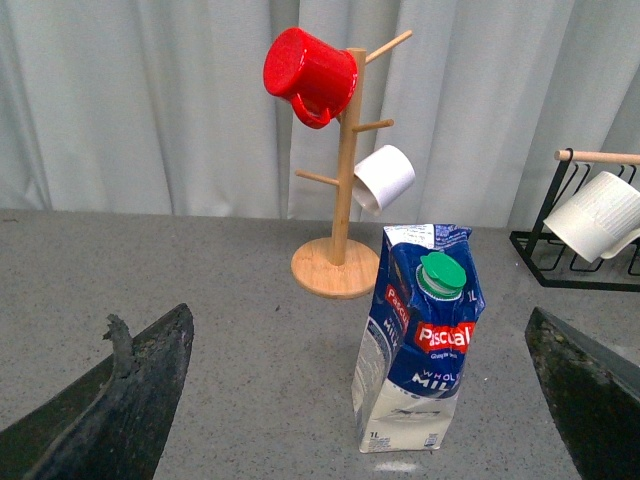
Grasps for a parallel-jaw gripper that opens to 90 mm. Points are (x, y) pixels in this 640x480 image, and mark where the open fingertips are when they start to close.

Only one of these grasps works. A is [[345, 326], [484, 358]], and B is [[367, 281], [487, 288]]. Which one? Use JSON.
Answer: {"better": "B", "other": "misses"}

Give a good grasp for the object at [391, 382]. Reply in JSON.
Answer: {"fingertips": [[367, 268], [493, 304]]}

